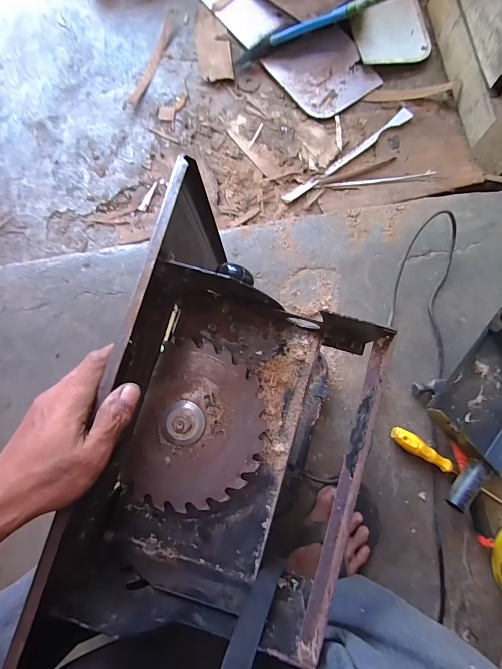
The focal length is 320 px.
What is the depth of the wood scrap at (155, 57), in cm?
85.2
